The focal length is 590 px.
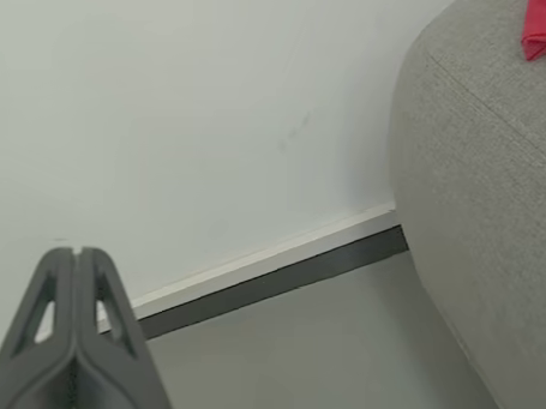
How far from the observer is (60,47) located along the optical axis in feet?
1.74

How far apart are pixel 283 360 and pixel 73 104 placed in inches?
14.60

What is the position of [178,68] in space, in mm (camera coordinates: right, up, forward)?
(-91, 133, 574)

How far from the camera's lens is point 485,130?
0.37 metres

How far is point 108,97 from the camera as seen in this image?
572 mm

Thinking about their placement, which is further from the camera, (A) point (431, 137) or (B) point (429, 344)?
(B) point (429, 344)

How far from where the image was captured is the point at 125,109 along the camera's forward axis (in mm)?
584

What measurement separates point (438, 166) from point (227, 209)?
12.09 inches

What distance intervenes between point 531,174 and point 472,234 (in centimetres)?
5.5

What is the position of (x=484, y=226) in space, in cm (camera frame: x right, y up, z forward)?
(11.0, -1.2, 36.7)

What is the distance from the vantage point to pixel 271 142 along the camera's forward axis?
643 millimetres

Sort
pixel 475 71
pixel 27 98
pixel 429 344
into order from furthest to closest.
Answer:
pixel 429 344 > pixel 27 98 > pixel 475 71

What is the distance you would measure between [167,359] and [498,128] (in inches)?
19.92

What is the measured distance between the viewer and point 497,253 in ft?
1.17

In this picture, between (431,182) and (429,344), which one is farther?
(429,344)

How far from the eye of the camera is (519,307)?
0.34 metres

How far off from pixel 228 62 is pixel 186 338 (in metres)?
0.36

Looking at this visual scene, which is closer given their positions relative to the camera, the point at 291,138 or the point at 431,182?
the point at 431,182

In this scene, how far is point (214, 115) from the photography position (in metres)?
0.61

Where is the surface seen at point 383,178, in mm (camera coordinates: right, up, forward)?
(112, 28, 698)

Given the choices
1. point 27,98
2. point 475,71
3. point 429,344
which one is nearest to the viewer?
point 475,71

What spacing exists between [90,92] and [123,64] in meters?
0.04

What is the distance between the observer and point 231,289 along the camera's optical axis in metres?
0.74
